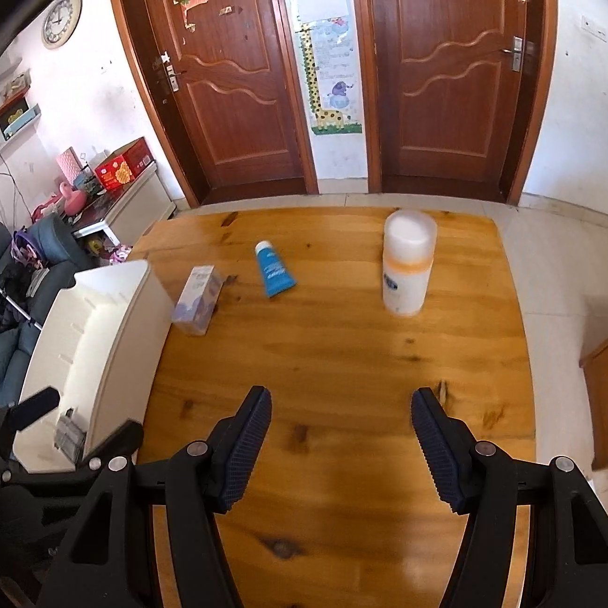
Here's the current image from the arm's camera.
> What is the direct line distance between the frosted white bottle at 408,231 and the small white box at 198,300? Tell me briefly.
About 24.6 cm, straight-line.
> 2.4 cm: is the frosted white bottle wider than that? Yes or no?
yes
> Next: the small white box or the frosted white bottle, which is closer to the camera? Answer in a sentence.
The frosted white bottle is closer.
